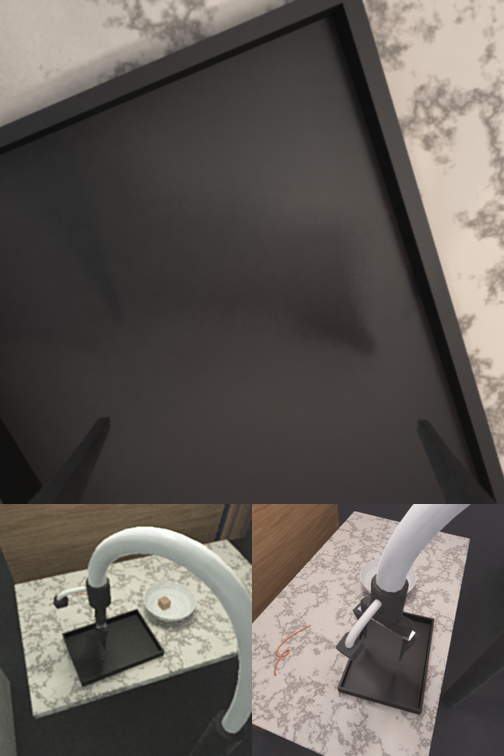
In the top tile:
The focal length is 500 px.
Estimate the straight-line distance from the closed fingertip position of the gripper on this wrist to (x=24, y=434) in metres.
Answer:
0.120

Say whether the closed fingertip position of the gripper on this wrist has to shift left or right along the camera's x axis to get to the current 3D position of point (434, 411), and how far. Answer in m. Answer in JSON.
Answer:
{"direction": "right", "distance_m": 0.076}

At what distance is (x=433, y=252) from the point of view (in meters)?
0.171

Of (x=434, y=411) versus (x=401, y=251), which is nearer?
(x=401, y=251)

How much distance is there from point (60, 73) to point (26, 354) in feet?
0.381

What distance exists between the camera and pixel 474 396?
0.187m

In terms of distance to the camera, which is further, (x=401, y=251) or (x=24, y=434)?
(x=24, y=434)

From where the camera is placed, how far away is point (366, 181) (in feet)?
0.617

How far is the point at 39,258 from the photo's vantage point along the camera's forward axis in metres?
0.200

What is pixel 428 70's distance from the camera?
7.06 inches

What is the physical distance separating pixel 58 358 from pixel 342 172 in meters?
0.141

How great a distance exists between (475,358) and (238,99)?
5.74 inches

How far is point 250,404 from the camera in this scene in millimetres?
218

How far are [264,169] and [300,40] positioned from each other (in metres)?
0.047

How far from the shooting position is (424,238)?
17.0 centimetres

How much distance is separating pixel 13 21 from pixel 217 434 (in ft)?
0.602

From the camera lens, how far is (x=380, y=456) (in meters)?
0.224

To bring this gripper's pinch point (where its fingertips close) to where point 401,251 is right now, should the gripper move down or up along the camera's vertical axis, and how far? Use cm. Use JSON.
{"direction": "up", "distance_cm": 6.0}

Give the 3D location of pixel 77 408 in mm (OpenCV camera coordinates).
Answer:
(-77, 69, 220)

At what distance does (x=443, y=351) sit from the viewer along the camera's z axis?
0.195 m

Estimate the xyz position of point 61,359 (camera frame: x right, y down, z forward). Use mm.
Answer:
(-81, 46, 213)

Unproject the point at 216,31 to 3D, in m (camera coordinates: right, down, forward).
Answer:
(-0.012, -0.078, 0.177)

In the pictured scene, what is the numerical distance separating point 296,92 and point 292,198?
3.9 cm
